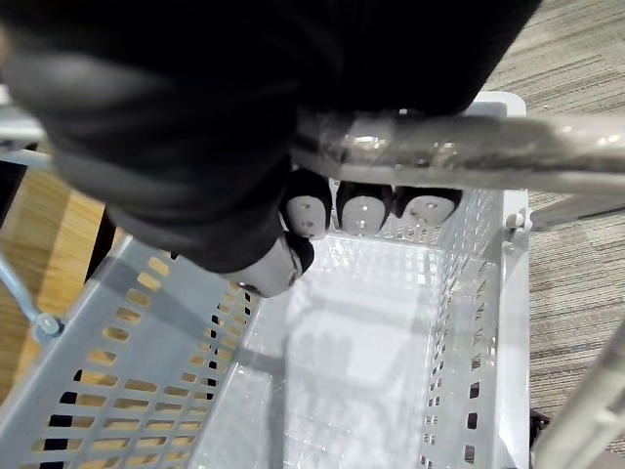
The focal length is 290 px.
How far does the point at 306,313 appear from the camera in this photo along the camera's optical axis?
1.204 feet

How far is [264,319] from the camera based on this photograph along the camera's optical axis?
1.213ft

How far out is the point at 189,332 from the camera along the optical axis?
27.2cm

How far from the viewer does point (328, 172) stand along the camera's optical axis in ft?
0.216

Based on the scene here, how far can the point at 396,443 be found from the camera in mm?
288

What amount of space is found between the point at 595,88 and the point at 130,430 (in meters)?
1.195

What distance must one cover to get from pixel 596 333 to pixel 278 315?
1.909 feet

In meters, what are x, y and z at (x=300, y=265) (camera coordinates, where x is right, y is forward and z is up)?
(-0.002, 0.113, -0.007)

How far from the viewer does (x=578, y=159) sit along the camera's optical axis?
49 millimetres

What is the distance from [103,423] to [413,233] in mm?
352

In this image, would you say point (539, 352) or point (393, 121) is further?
point (539, 352)

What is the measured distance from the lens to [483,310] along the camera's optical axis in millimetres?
177

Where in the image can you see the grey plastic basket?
(147,370)

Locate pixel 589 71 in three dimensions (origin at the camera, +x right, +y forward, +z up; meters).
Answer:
(0.787, 0.792, 0.482)

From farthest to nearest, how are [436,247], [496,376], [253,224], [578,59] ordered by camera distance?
[578,59], [436,247], [496,376], [253,224]

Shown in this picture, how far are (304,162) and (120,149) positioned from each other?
0.118ft

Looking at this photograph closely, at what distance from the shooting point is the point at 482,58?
0.057 m

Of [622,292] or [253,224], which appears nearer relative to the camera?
[253,224]
